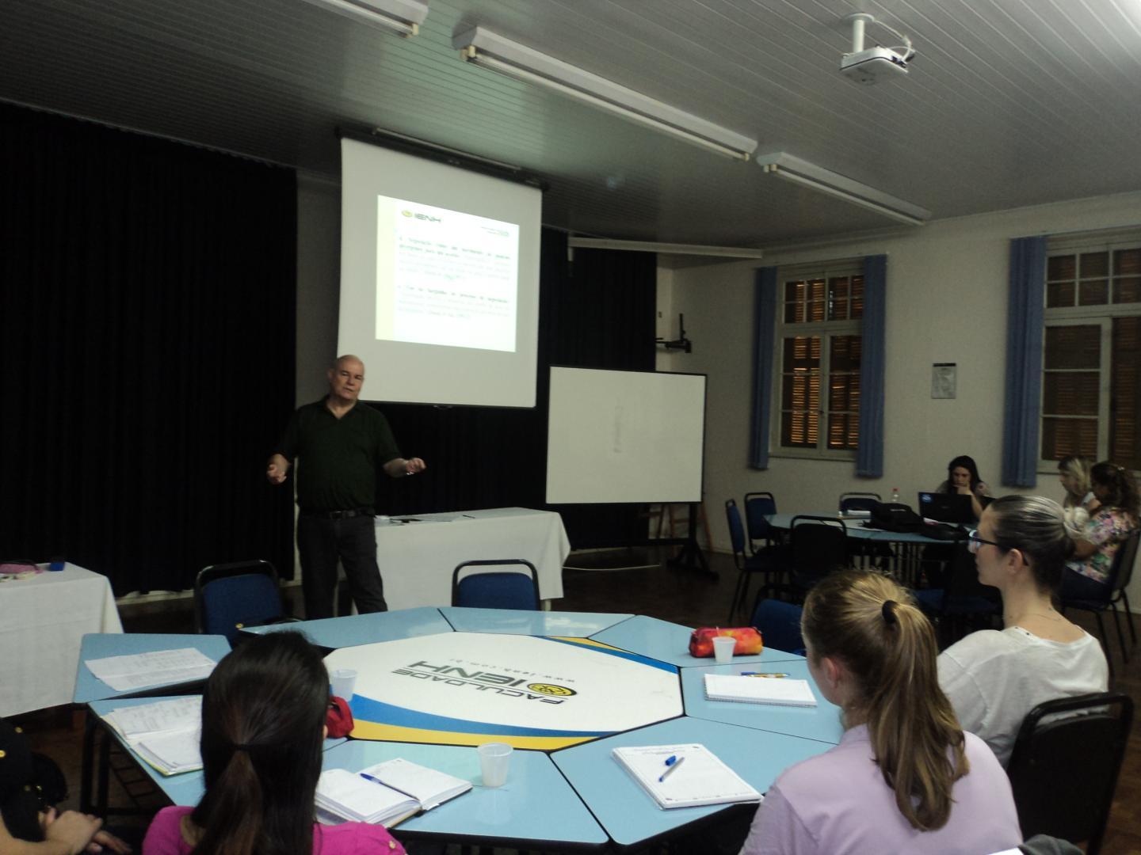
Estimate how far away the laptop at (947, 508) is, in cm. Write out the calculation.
Edge pixels: (918, 511), (976, 516)
Actual size ≈ 37.9 cm
Size in the image = √((976 - 918)² + (516 - 511)²) = 58 px
Focal length ≈ 830 px
Distance = focal length · actual size / size in the image = 830 · 37.9 / 58 = 542.4 cm
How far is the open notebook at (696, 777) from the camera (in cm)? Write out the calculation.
Edge pixels: (612, 750), (761, 797)
Actual size ≈ 31.4 cm
Size in the image = √((761 - 612)² + (797 - 750)²) = 156 px
Distance = focal length · actual size / size in the image = 830 · 31.4 / 156 = 167.1 cm
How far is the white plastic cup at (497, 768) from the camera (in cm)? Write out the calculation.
Edge pixels: (495, 742), (495, 788)
Actual size ≈ 8.8 cm
Size in the image = 788 - 742 = 46 px
Distance = focal length · actual size / size in the image = 830 · 8.8 / 46 = 158.8 cm
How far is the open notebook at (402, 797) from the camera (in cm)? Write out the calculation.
Edge pixels: (315, 807), (470, 783)
Actual size ≈ 29.4 cm
Size in the image = √((470 - 315)² + (807 - 783)²) = 157 px
Distance = focal length · actual size / size in the image = 830 · 29.4 / 157 = 155.4 cm
